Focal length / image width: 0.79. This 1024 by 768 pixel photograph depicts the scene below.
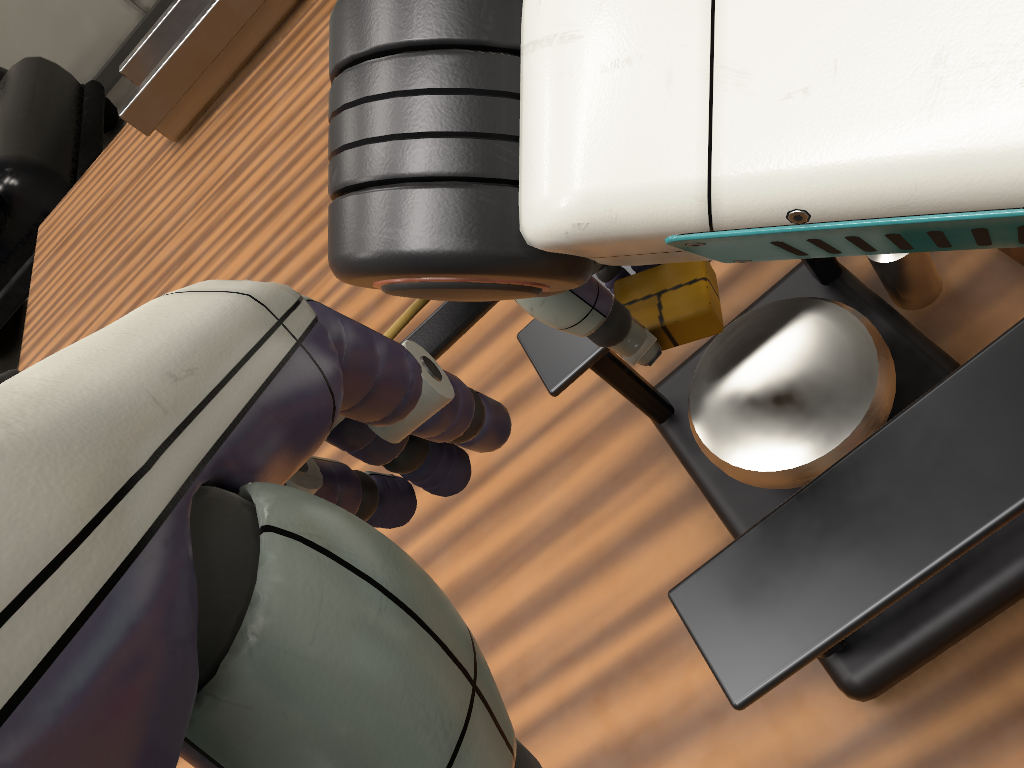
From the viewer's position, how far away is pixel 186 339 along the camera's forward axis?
0.317 ft

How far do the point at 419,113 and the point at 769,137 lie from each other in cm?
7.8

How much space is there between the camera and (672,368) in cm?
59.5

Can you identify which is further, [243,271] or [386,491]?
[243,271]

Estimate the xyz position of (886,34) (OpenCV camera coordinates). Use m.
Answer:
(0.062, -0.057, 0.134)

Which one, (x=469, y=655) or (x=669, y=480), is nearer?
(x=469, y=655)

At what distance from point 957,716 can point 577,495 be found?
0.899 ft

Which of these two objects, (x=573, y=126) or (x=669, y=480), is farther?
(x=669, y=480)

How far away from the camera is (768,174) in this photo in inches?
5.72

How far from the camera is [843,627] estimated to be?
0.316 m

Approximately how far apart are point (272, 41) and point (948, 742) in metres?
1.491

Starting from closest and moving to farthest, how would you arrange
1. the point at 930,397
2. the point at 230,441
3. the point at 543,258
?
the point at 230,441
the point at 543,258
the point at 930,397

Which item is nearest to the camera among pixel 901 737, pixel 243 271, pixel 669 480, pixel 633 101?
pixel 633 101

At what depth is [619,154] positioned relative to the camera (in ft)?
0.524

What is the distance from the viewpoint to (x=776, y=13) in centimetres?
14.4

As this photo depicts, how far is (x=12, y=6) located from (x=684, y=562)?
6.934 metres

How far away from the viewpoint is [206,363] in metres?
0.094

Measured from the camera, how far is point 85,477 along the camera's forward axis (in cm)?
6.8

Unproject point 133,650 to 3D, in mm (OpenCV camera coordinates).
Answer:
(-29, 20, 63)

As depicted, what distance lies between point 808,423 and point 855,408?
2.3 cm

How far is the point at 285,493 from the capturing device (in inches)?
3.41

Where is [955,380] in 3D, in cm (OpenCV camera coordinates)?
(18.0, -0.1, 33.1)

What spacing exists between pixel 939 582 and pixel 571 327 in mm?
226
